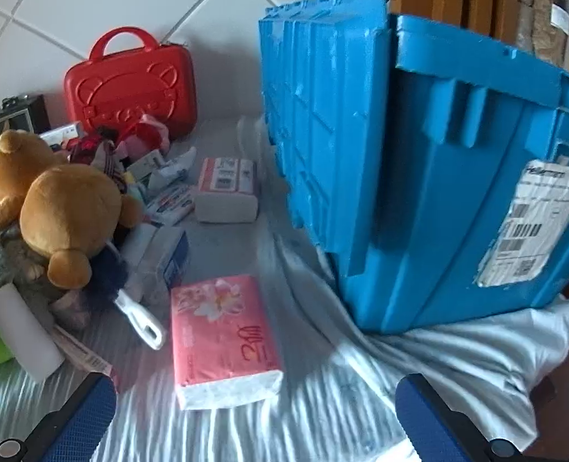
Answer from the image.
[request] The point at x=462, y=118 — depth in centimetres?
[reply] ~17.4 centimeters
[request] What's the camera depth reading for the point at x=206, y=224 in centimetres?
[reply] ~48.7 centimeters
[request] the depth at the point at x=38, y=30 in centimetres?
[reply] ~59.1 centimeters
